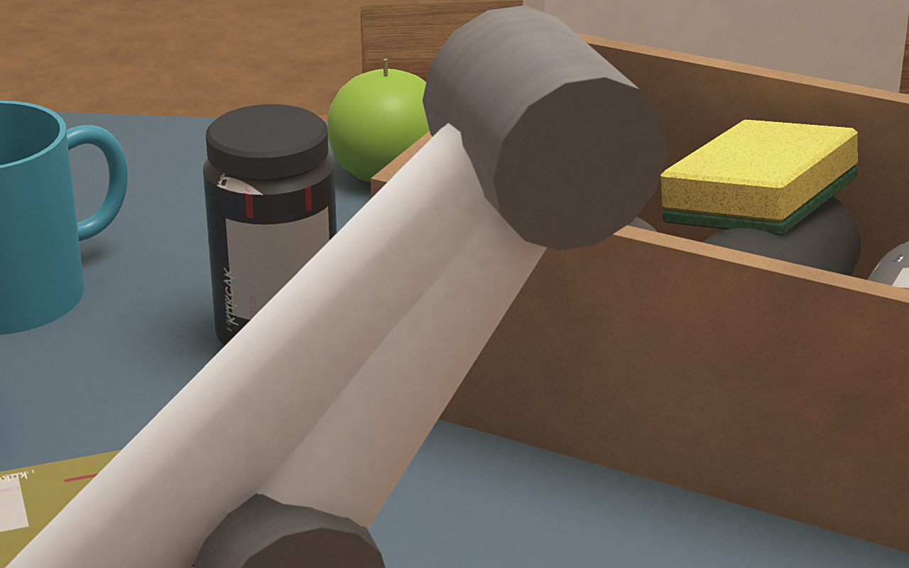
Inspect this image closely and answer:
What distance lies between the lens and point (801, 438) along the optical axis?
0.81 meters

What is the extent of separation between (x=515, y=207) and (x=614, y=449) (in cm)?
33.9

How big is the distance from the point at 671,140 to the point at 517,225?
466 mm

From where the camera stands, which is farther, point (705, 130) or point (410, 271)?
point (705, 130)

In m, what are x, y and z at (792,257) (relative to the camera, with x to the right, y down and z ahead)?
(0.150, -0.012, 0.840)

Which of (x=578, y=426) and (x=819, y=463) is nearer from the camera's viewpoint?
(x=819, y=463)

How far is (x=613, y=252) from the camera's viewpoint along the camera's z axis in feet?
2.66

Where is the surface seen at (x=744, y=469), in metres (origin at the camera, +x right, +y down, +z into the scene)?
(0.127, 0.081, 0.829)

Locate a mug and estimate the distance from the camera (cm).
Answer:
[46, 213], 95.1 cm

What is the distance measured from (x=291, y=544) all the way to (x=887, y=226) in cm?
48.6

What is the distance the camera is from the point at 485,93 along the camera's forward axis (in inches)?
21.37

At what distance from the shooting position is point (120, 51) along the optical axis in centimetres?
343.1

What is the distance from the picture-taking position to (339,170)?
1.13 meters

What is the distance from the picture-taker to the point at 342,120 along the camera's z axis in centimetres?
108.3

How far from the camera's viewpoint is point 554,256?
0.82 meters

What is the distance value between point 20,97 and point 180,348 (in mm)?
2405

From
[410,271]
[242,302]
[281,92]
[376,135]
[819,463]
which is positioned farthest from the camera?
[281,92]

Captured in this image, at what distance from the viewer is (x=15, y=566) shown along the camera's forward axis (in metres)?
0.60
